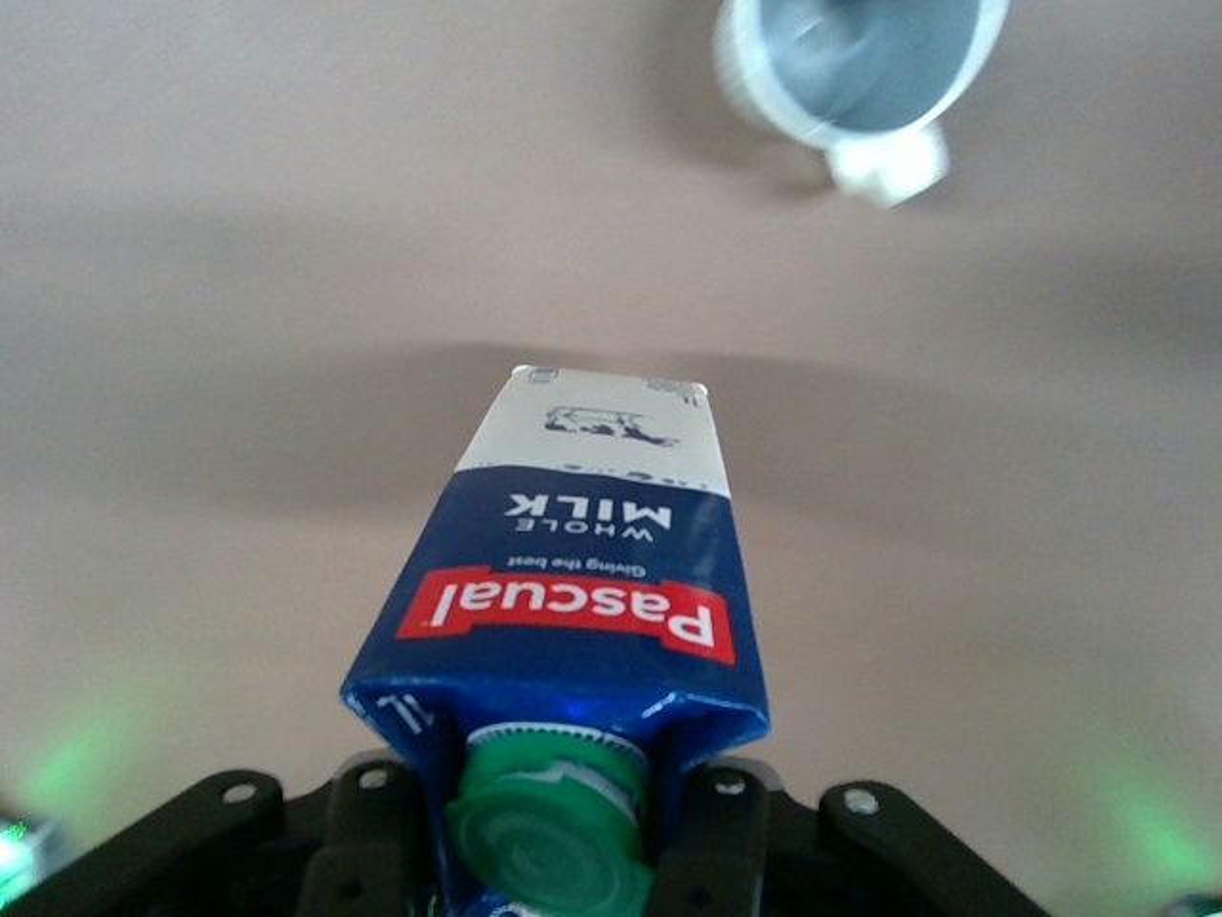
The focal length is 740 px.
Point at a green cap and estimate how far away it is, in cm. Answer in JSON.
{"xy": [545, 812], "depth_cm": 10.8}
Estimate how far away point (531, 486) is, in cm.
16.6
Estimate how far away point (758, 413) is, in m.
0.393
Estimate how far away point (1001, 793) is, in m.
0.507
